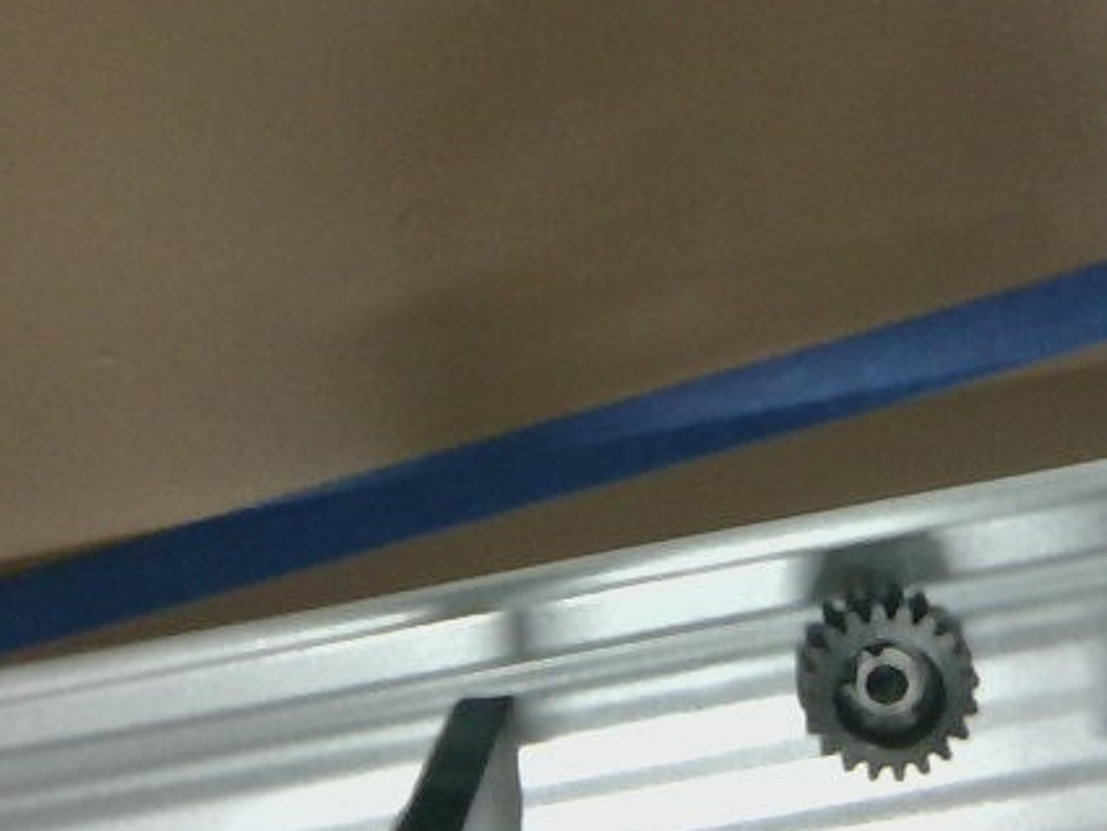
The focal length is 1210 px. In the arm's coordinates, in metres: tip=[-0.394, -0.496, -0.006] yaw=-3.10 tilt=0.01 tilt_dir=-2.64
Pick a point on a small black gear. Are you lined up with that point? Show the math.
Small black gear: at (889, 681)
Going straight down, the gripper lands at: (818, 738)
Gap right in the picture: about 0.009 m
Gap up in the picture: about 0.013 m
Picture right, in the arm's axes = (cos(yaw), sin(yaw)) = (cos(-3.10), sin(-3.10)) = (-0.999, -0.042)
Picture up, in the arm's axes = (-sin(yaw), cos(yaw)) = (0.042, -0.999)
Move = gap right * picture right + gap up * picture up = 0.009 * (-0.999, -0.042) + 0.013 * (0.042, -0.999) = (-0.008, -0.013) m
Goal = tip + move = (-0.394, -0.496) + (-0.008, -0.013) = (-0.402, -0.509) m
Distance to move = sqrt((-0.008)^2 + (-0.013)^2) = 0.015 m
Lined up (within 0.02 m)? 0.015 < 0.02, so yes
